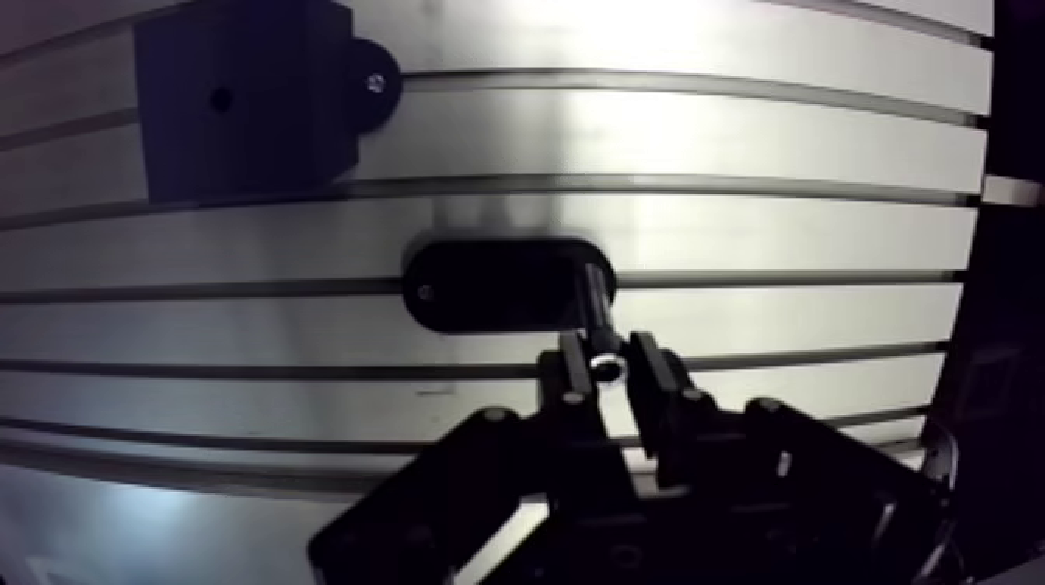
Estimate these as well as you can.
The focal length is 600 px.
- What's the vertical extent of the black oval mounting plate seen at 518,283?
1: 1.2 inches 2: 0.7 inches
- 2: 0.7 inches
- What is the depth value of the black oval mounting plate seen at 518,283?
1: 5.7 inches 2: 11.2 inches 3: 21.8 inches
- 2: 11.2 inches
